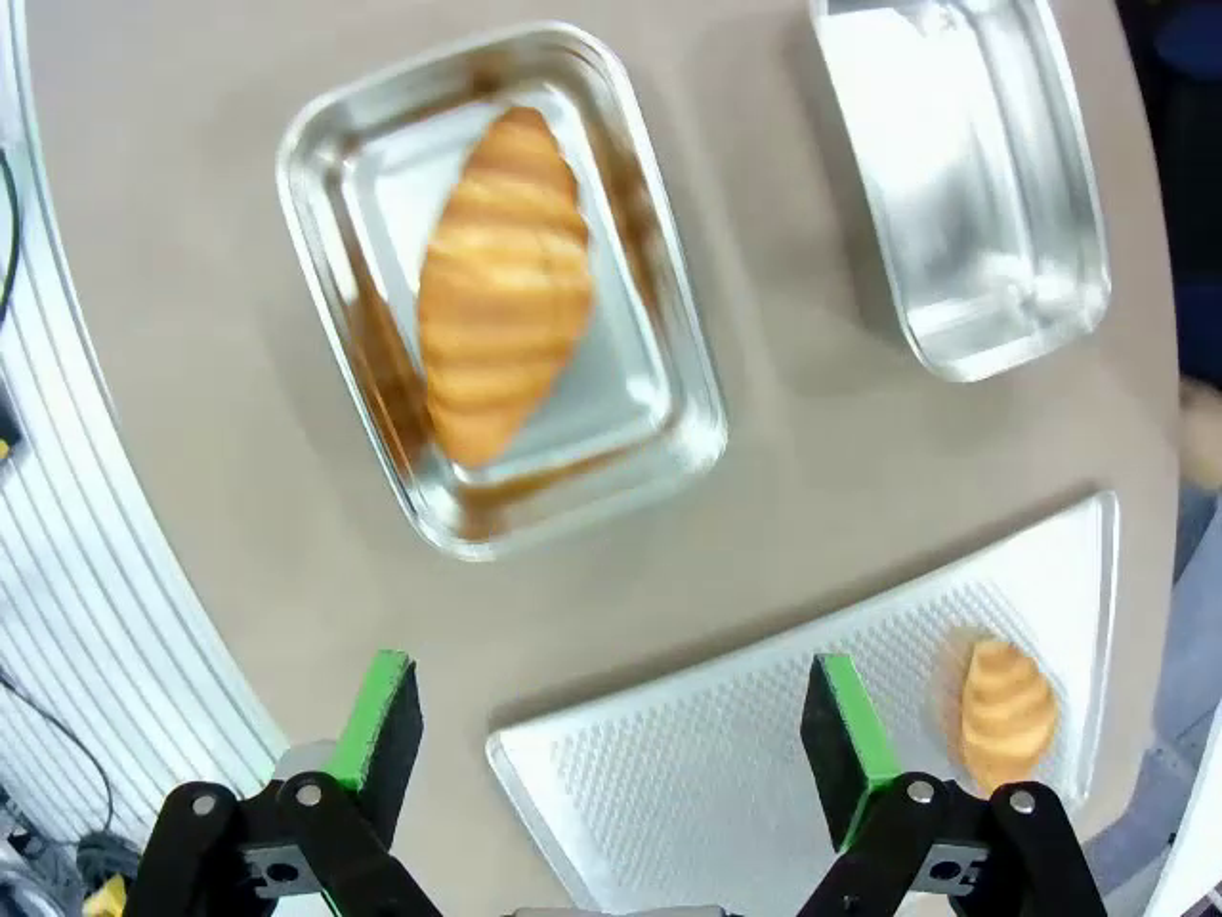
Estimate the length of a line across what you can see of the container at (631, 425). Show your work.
Real size ≈ 12.9 cm
Edge pixels: (334, 351), (674, 230)
Apparent size = √((674 − 334)² + (351 − 230)²) = 361 px
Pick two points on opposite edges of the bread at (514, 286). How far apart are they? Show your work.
Real size ≈ 6.5 cm
Edge pixels: (421, 286), (590, 286)
Apparent size = 590 − 421 = 169 px
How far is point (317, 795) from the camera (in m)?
0.09
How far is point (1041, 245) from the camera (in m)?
0.29
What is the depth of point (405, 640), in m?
0.33
